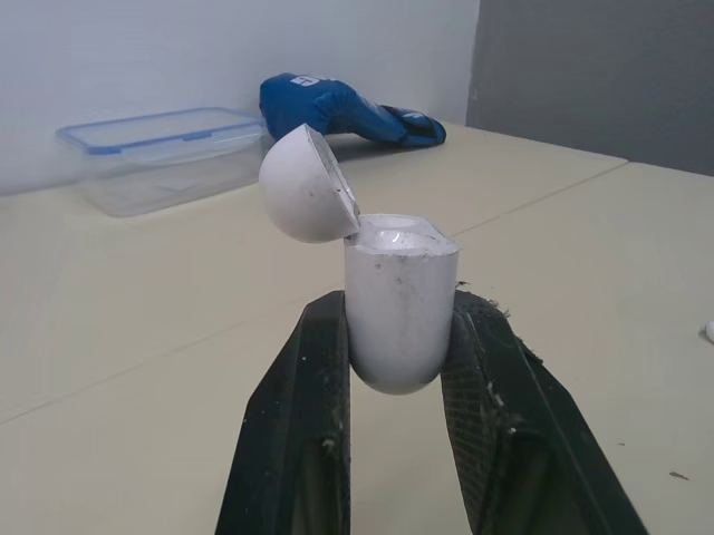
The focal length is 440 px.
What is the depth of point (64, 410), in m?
0.216
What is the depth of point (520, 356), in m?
0.069
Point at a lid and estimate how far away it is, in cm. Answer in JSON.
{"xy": [219, 130], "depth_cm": 47.9}
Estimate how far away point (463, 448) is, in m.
0.073
